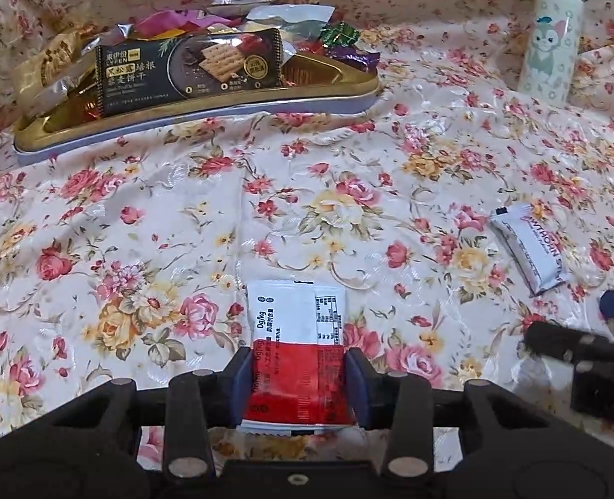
**In this image, which is closer: the spot at pixel (386,287) or the spot at pixel (162,73)?
Options: the spot at pixel (162,73) | the spot at pixel (386,287)**
the spot at pixel (386,287)

**Tell me how far into the scene the spot at pixel (284,37) sits, measured from the camera.
Options: 265 millimetres | 144 millimetres | 489 millimetres**
265 millimetres

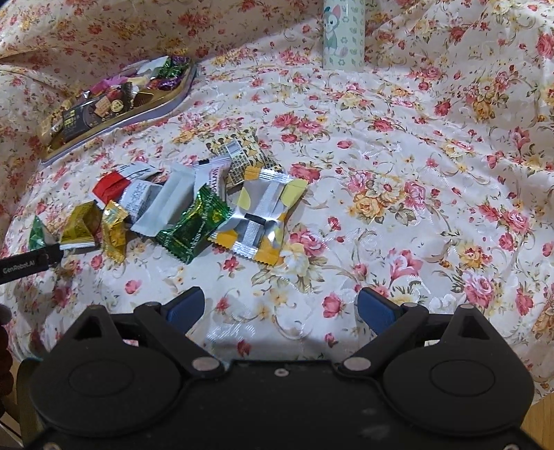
**In this image, which is closer: the spot at pixel (320,271) or the spot at pixel (190,22)?
Options: the spot at pixel (190,22) | the spot at pixel (320,271)**
the spot at pixel (320,271)

**Tell me how far into the scene the spot at pixel (141,154) sits, measured from the camera.
Options: 270 millimetres | 486 millimetres | 150 millimetres | 84 millimetres**
270 millimetres

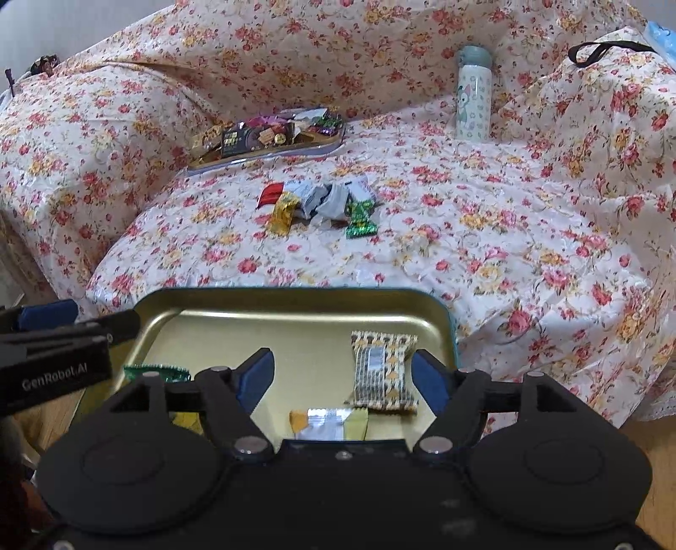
**In this image, which is closer: the spot at pixel (80,294) or the spot at pixel (325,339)?
Options: the spot at pixel (80,294) | the spot at pixel (325,339)**
the spot at pixel (325,339)

**Tell me how far into the scene the spot at pixel (449,109) sits, measured from the camera.
Options: 549 millimetres | 262 millimetres**
549 millimetres

